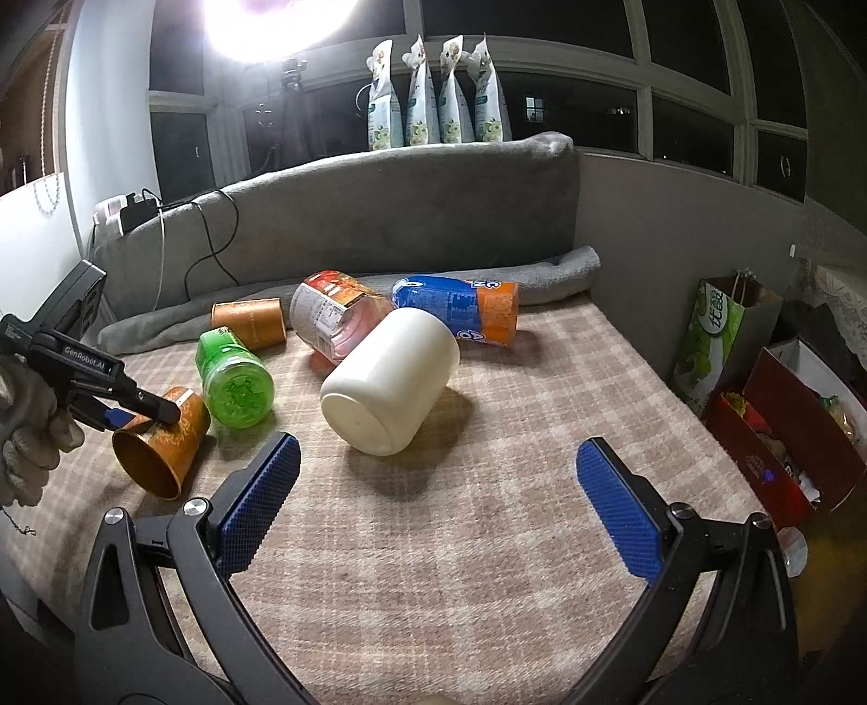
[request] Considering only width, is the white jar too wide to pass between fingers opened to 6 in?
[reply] No
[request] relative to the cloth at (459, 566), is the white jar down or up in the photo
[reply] up
